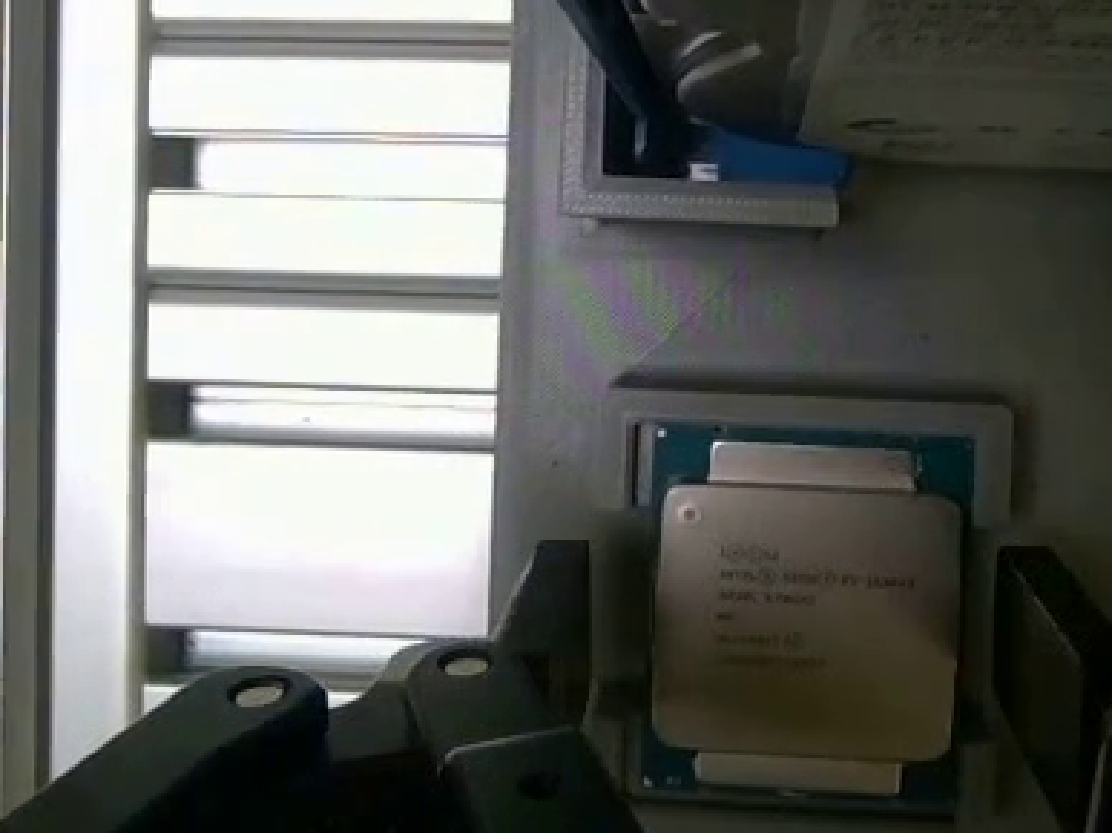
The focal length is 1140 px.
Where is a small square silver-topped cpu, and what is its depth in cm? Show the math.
Location: (805, 601)
Opposite edges: (657, 614), (958, 631)
Apparent size = √((958 - 657)² + (631 - 614)²) = 301 px
Actual size ≈ 4.1 cm
Depth = focal length × actual size / apparent size = 1140 × 4.1 / 301 = 15.5 cm
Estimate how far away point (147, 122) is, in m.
0.182
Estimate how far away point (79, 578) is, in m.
0.183
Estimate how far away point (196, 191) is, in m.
0.182
